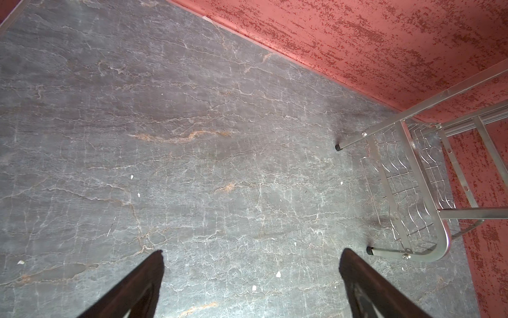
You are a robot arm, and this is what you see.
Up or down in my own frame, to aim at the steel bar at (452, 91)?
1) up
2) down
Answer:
1)
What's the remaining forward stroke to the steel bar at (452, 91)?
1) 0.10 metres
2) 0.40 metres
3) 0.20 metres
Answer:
3)
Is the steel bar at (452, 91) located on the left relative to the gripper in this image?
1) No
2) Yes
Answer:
1)
